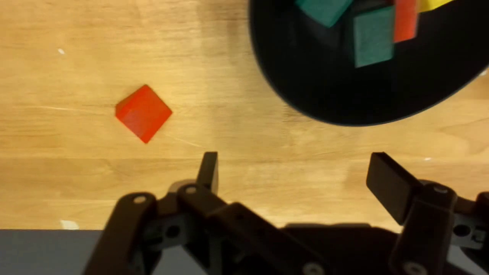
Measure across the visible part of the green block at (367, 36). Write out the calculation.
Real span ≈ 2.9 cm
Edge pixels: (353, 36), (393, 36)
Apparent span = 393 − 353 = 40 px
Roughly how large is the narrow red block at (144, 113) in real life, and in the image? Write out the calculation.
Real span ≈ 4.1 cm
Edge pixels: (128, 97), (159, 128)
Apparent span = √((159 − 128)² + (128 − 97)²) = 44 px
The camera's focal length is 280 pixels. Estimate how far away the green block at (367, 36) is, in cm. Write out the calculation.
Distance = focal length × real span ÷ apparent span = 280 × 2.9 ÷ 40 = 20.3 cm
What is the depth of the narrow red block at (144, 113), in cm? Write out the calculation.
Distance = focal length × real span ÷ apparent span = 280 × 4.1 ÷ 44 = 26.1 cm
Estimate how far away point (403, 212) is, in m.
0.129
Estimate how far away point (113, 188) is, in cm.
37.5
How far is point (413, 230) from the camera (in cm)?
8.4
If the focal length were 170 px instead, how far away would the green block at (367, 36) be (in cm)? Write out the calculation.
Distance = focal length × real span ÷ apparent span = 170 × 2.9 ÷ 40 = 12.3 cm
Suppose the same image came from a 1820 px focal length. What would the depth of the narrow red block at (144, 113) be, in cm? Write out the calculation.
Distance = focal length × real span ÷ apparent span = 1820 × 4.1 ÷ 44 = 169.6 cm
